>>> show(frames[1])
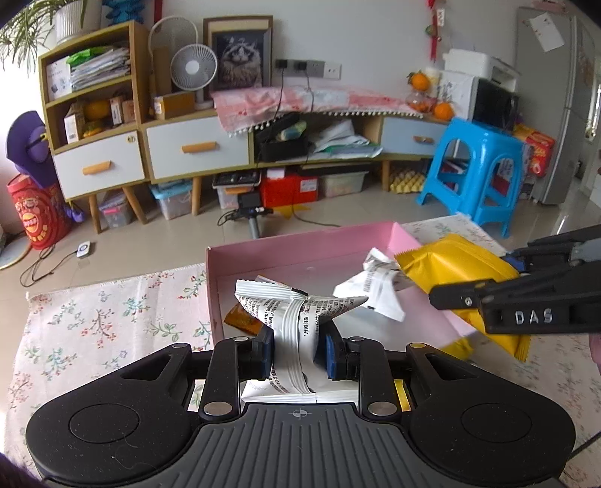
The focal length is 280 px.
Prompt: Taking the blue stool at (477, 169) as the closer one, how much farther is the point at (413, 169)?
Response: 0.447 m.

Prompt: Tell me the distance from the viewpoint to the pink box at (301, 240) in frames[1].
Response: 0.337 m.

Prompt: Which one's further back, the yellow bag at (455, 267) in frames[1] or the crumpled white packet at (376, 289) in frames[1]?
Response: The crumpled white packet.

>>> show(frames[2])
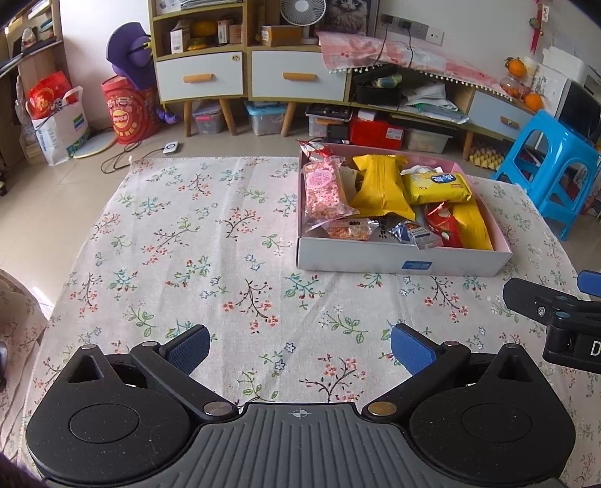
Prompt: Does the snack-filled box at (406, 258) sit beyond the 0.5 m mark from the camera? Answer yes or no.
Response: No.

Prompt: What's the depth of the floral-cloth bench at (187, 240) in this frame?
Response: 0.310 m.

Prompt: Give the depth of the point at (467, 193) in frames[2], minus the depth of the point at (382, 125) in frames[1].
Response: -0.751 m.

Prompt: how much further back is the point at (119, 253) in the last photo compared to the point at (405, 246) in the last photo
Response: 0.040 m.

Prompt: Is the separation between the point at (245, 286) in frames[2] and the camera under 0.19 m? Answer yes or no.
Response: No.

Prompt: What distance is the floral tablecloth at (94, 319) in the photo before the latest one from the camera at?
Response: 0.264 m.

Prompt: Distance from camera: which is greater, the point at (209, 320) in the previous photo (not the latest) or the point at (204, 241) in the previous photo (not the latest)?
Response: The point at (204, 241) in the previous photo (not the latest).

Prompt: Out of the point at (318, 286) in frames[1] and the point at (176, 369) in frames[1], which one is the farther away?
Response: The point at (318, 286) in frames[1].

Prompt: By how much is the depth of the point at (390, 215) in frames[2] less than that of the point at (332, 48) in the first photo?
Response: 0.712 m.

